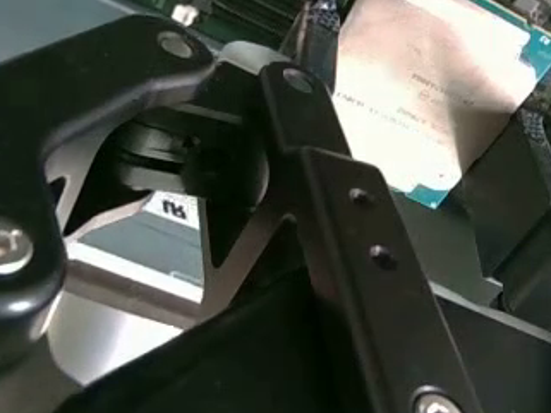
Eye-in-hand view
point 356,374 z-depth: 6.8 cm.
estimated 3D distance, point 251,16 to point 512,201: 19.2 cm.
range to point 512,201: 13.9 cm.
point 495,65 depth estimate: 14.0 cm.
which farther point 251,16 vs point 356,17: Point 251,16.
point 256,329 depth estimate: 7.5 cm.
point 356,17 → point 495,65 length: 3.2 cm.
